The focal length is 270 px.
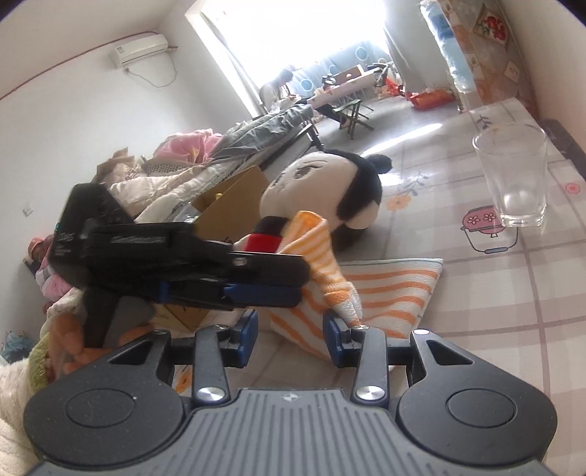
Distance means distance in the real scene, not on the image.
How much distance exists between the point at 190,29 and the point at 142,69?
2.618 ft

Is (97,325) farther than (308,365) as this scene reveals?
No

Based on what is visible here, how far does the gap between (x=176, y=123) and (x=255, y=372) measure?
3413mm

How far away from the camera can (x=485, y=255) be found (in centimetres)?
19.2

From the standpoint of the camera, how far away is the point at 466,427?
0.04 metres

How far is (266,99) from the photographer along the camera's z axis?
2.73 m

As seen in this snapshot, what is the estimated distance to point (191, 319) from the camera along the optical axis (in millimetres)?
351

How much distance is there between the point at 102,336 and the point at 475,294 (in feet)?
0.88

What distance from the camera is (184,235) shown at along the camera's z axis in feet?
0.40

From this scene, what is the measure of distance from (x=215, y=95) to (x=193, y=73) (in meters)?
0.46

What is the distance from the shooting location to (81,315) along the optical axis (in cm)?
14.6

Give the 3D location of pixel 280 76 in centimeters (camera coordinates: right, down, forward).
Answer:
(-12.2, -202.6, 273.0)

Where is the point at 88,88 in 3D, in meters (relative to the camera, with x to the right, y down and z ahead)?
(-2.240, -1.795, 1.991)

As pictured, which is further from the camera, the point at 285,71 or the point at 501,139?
the point at 285,71

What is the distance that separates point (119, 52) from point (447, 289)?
12.006 feet

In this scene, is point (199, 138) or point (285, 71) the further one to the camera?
point (285, 71)

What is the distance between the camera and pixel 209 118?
10.620ft

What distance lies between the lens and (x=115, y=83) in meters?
2.23

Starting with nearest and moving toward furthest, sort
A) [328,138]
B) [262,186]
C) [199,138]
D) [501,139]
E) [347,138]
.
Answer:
[501,139] < [262,186] < [199,138] < [347,138] < [328,138]

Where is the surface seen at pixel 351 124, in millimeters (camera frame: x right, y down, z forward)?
(543, -1142, 2251)

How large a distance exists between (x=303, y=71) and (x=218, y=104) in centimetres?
139.5

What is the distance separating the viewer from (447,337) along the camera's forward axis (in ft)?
0.52

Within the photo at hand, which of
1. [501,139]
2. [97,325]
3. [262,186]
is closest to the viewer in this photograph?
[97,325]
